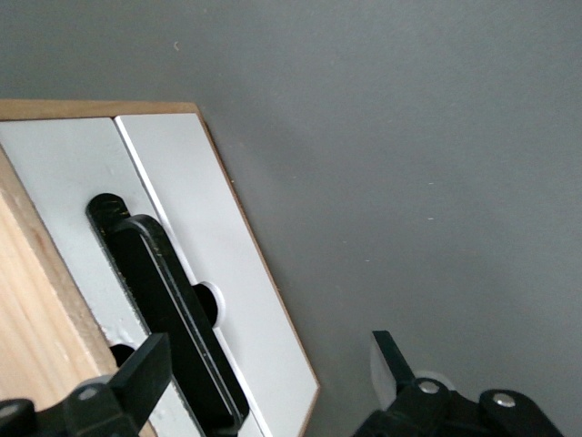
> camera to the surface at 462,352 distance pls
Around 13.5 inches.
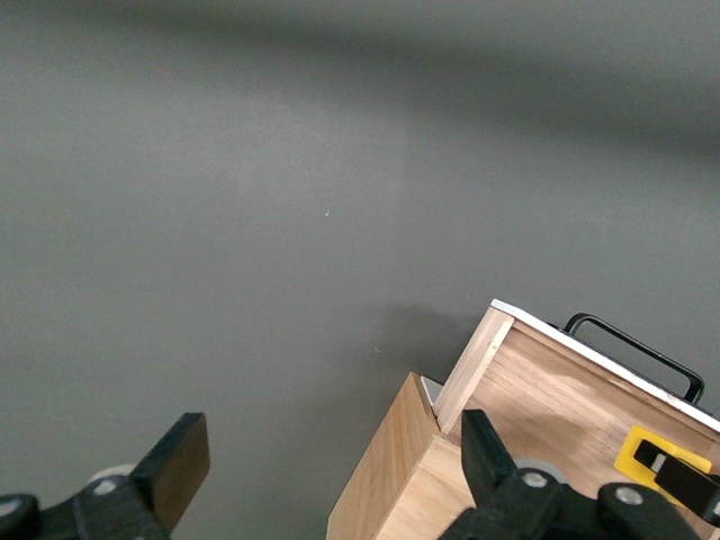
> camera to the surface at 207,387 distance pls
Around 24.7 inches.
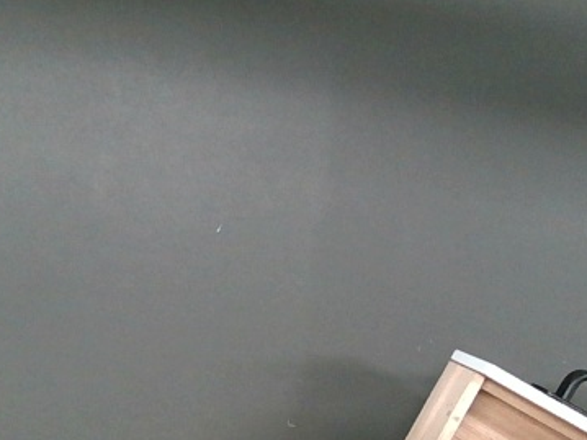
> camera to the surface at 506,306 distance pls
Around 24.5 inches.
